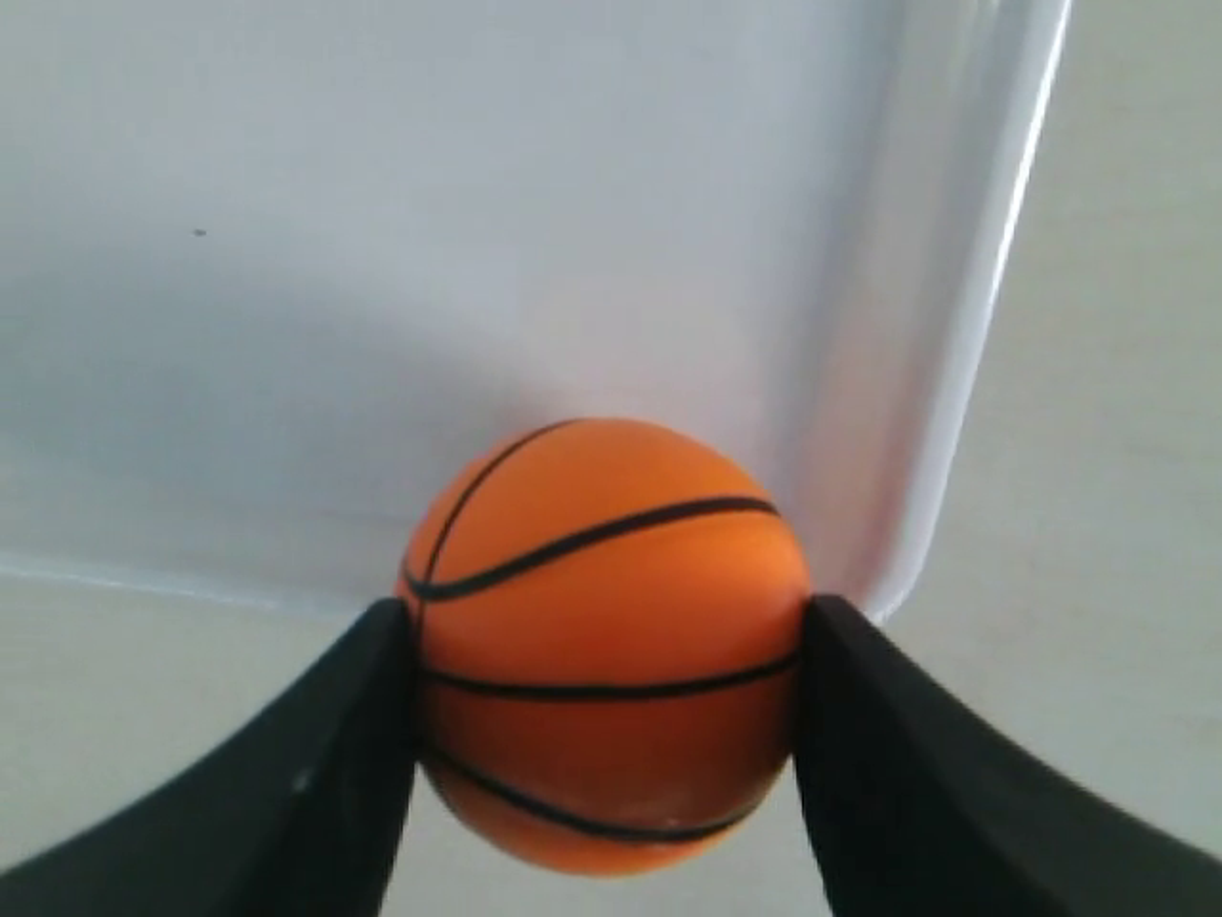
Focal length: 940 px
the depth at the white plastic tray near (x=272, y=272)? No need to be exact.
It's 15 cm away.
